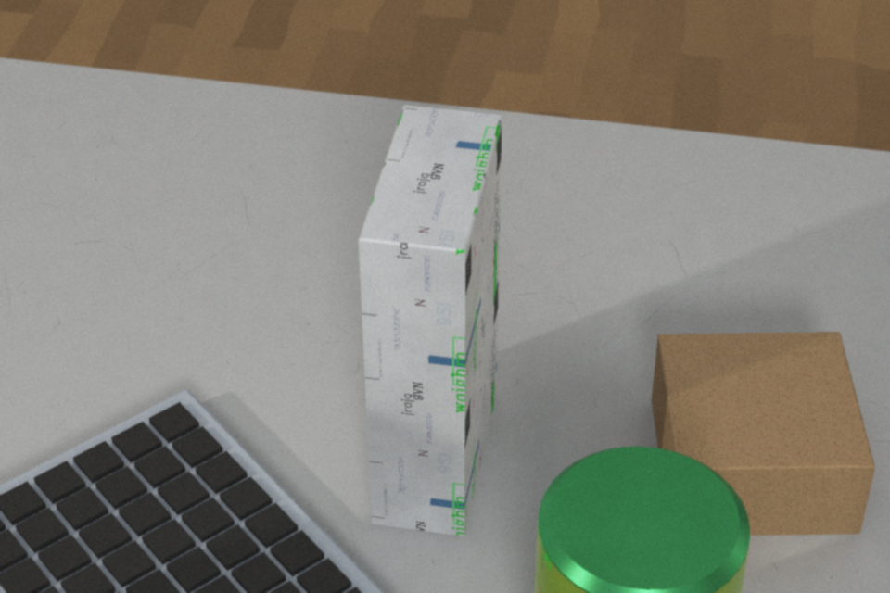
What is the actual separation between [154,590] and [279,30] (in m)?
1.624

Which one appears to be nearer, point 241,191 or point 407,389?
point 407,389

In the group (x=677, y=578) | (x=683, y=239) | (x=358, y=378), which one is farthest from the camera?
(x=683, y=239)

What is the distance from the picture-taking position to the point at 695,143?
971 mm

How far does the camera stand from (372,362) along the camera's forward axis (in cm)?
70.6

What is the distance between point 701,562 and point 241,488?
0.754ft

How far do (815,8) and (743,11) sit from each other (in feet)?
0.302

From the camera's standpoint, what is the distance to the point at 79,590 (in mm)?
725

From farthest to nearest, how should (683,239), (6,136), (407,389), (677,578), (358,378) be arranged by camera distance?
(6,136)
(683,239)
(358,378)
(407,389)
(677,578)

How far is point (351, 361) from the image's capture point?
84.7cm

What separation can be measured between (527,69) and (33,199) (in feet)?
4.380

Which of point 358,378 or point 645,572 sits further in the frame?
point 358,378

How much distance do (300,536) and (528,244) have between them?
0.756 feet

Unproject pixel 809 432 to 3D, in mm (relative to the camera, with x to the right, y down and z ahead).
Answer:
(152, 57, 752)

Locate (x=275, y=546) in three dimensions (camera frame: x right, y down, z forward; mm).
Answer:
(-69, 102, 741)

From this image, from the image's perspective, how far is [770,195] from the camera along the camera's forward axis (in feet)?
3.077

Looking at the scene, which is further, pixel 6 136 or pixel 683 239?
pixel 6 136

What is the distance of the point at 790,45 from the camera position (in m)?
2.250

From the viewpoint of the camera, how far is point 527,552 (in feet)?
2.494

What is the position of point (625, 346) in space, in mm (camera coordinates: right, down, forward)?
(85, 24, 853)

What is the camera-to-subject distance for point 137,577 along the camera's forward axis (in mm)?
732

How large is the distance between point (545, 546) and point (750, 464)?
0.146 m

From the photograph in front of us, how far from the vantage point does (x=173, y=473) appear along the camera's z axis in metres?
0.772
